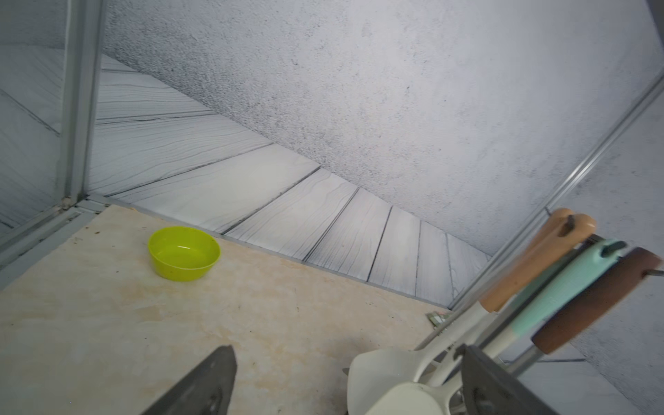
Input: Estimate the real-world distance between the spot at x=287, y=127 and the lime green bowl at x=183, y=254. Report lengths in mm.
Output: 321
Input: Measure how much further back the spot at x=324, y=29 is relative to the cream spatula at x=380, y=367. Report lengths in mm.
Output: 105
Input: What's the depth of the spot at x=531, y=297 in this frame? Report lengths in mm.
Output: 234
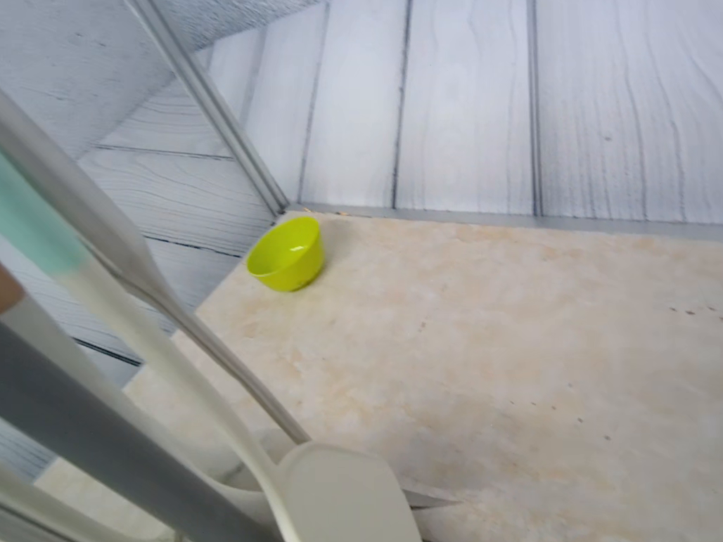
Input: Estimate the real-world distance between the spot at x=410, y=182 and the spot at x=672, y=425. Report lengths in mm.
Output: 422
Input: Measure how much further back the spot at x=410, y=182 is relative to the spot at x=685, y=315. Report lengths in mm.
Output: 285
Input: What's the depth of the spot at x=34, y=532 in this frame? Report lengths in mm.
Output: 152
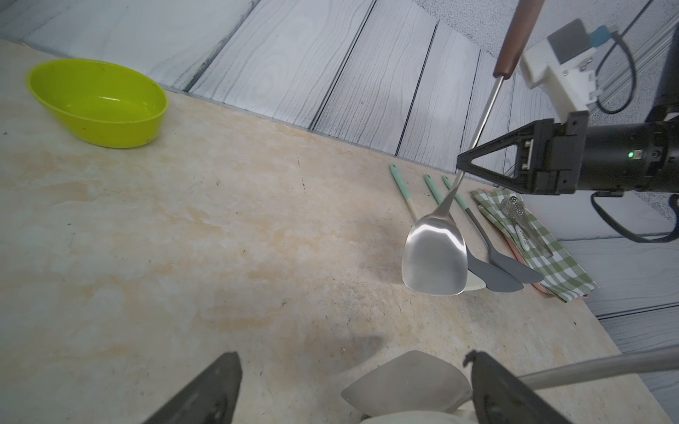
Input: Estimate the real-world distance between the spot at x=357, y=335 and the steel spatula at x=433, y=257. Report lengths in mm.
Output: 125
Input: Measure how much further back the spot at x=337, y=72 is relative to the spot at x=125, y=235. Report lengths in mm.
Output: 205
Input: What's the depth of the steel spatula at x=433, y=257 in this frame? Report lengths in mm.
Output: 278
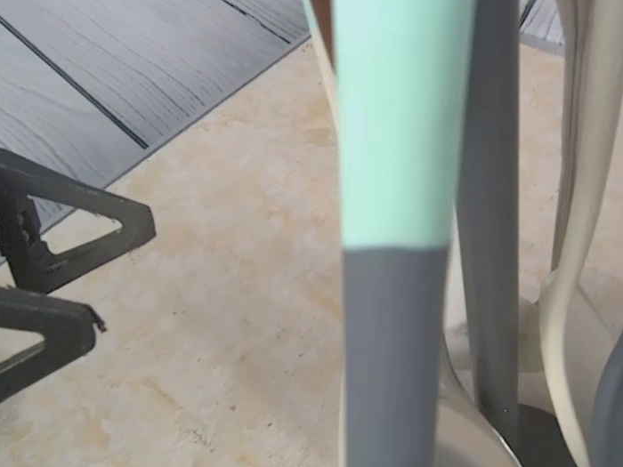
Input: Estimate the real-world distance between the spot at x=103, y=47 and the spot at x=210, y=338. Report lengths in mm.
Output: 368
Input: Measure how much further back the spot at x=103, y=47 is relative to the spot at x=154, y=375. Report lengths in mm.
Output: 219
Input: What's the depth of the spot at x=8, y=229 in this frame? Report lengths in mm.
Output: 298
